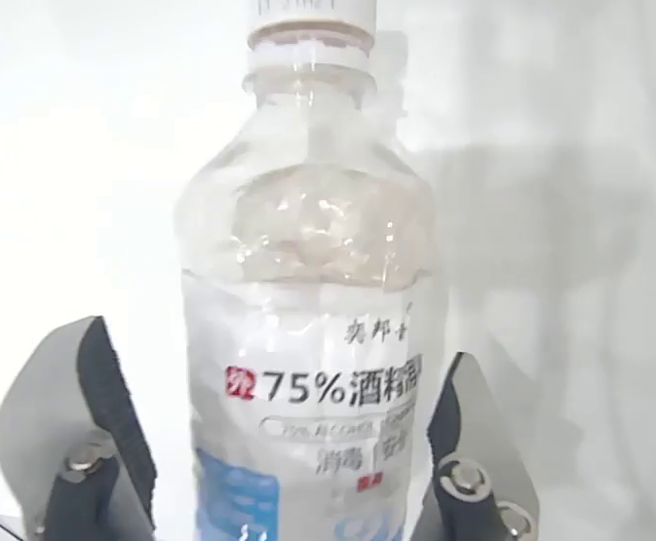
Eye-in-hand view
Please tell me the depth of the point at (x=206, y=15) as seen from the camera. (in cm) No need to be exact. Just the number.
16
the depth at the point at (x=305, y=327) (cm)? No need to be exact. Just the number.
8
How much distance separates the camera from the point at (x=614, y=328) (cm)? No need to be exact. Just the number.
16
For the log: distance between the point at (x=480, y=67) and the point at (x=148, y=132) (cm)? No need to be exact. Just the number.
11
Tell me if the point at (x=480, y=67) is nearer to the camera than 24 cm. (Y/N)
Y
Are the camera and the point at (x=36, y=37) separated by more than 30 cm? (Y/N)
N
